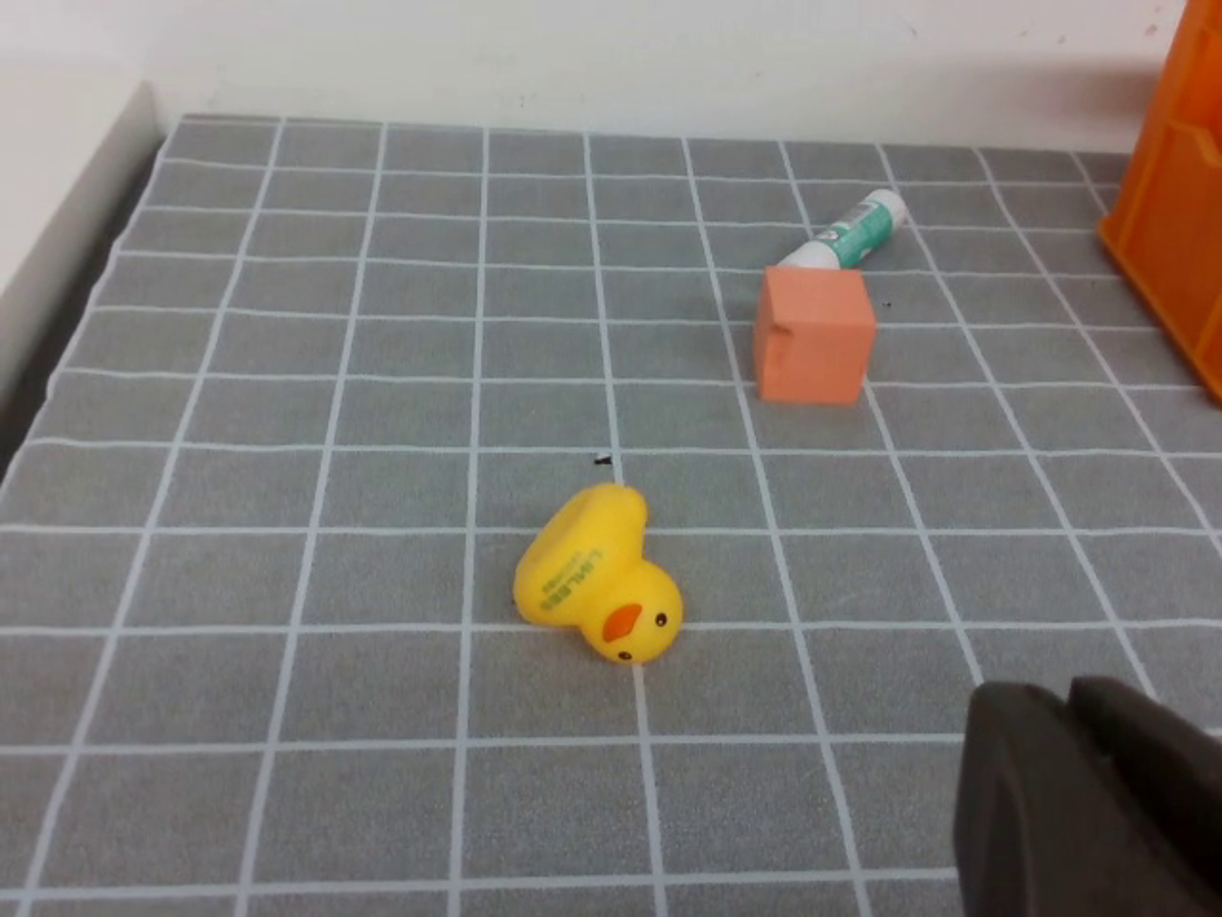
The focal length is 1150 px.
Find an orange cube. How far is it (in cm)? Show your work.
Location: (816, 316)
Opposite edges: (811, 401), (818, 269)
Size in the image = √((818 - 811)² + (401 - 269)²) = 132 px
Physical size ≈ 4.9 cm
Distance = focal length · physical size / size in the image = 1150 · 4.9 / 132 = 42.7 cm
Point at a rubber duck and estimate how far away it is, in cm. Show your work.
Location: (583, 577)
Opposite edges: (538, 535), (683, 604)
Size in the image = √((683 - 538)² + (604 - 535)²) = 161 px
Physical size ≈ 4.7 cm
Distance = focal length · physical size / size in the image = 1150 · 4.7 / 161 = 33.6 cm
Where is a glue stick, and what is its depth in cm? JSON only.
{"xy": [837, 247], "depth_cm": 48.1}
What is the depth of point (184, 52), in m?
0.58
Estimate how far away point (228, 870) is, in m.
0.28
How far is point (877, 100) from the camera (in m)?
0.59
